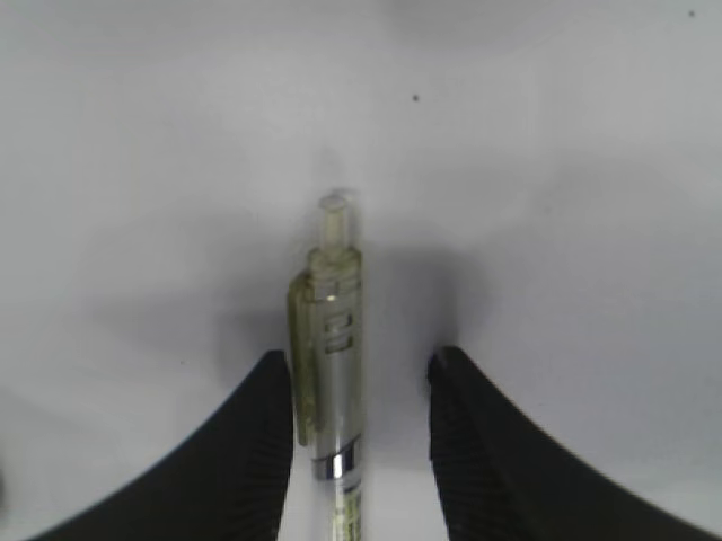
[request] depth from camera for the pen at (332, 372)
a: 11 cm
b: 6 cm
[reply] a
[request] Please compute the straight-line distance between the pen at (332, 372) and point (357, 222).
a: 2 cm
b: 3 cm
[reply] b
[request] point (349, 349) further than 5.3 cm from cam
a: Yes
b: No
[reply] a
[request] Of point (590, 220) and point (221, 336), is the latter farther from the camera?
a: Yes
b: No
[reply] a
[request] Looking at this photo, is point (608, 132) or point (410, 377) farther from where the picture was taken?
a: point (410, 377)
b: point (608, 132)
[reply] a
